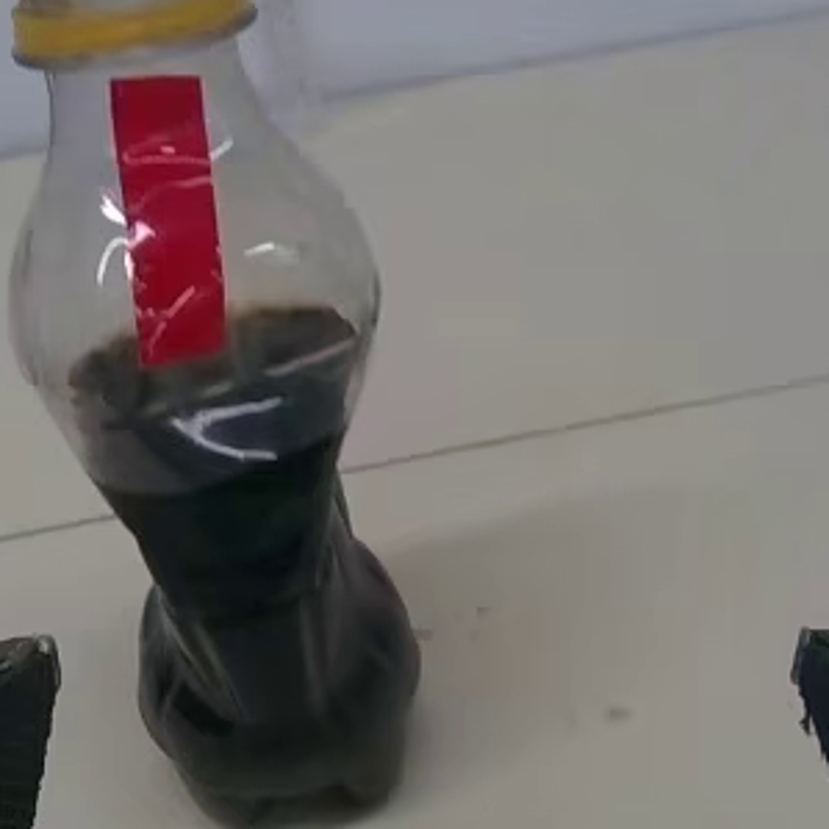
Operator: how wide the red label is?
Robot: 0.012 m.
Operator: What is the length of the red label at its widest or tallest, whichever is longer?
Robot: 0.037 m.
Operator: I want to know how far the red label is from the camera.
Robot: 0.145 m.
